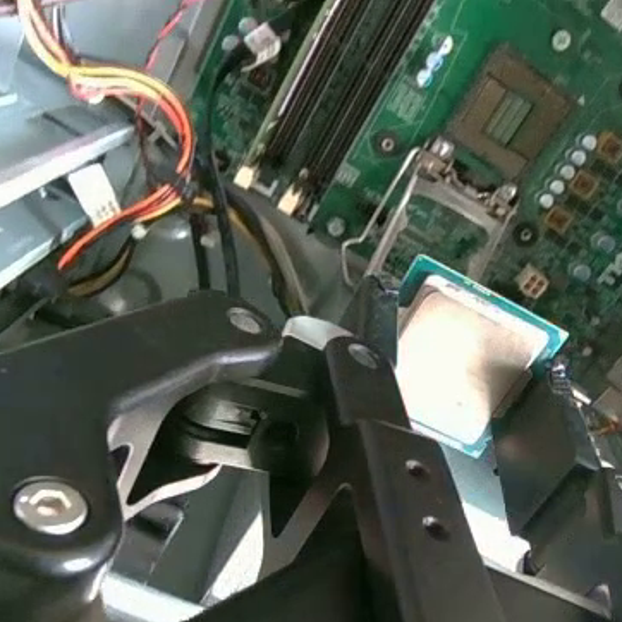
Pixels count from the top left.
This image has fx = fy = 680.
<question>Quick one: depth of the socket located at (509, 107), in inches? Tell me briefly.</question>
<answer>Measured from the camera, the socket located at (509, 107) is 11.2 in away.</answer>
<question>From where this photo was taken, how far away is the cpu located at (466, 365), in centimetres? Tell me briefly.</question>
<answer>The depth of the cpu located at (466, 365) is 15.0 cm.</answer>
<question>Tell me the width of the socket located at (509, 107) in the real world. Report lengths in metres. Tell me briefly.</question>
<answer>The true width of the socket located at (509, 107) is 0.040 m.</answer>
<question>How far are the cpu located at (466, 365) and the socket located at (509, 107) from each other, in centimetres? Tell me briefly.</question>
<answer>Going straight from the cpu located at (466, 365) to the socket located at (509, 107) covers 18.1 cm.</answer>
